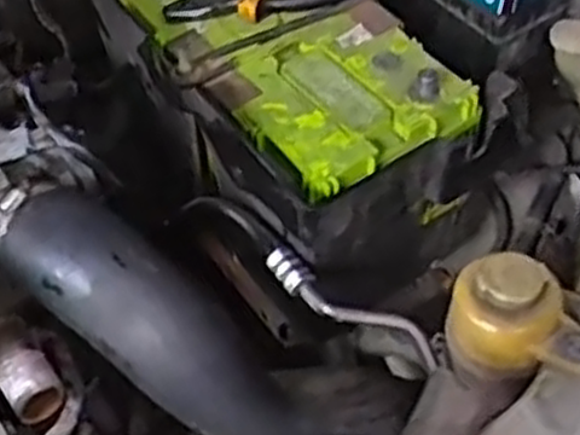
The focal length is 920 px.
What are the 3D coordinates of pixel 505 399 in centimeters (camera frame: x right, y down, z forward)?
(15.2, 12.8, 66.3)

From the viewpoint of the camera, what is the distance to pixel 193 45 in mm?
748

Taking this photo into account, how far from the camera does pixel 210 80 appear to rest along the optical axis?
28.32 inches

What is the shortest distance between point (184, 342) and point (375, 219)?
0.585 ft

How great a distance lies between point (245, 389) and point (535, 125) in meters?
0.454

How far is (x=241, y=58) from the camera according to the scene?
0.746m

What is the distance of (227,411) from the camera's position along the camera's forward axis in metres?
0.643

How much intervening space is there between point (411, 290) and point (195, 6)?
1.102 feet

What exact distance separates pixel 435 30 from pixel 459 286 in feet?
0.922

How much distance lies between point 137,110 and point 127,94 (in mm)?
21

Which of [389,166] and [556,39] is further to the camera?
[556,39]

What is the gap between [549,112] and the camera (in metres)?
0.919

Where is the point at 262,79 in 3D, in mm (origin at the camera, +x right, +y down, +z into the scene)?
(-22, -110, 730)

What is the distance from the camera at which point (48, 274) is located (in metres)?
0.636

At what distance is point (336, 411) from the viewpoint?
2.200 ft

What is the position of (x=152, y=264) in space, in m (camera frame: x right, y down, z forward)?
(-0.094, 0.031, 0.631)

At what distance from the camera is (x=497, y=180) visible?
0.930 m

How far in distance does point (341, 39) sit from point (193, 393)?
1.015ft

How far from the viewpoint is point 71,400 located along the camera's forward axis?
67.1 cm
